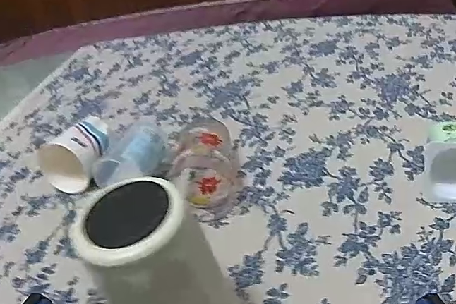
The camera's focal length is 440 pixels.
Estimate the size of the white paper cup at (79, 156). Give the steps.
True size ≈ 9.2 cm
Edges: (47, 179), (109, 137)
Size in pixels = √((109 - 47)² + (179 - 137)²) = 75 px
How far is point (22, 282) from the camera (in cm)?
39.1
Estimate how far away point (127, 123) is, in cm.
60.0
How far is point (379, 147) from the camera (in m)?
0.448
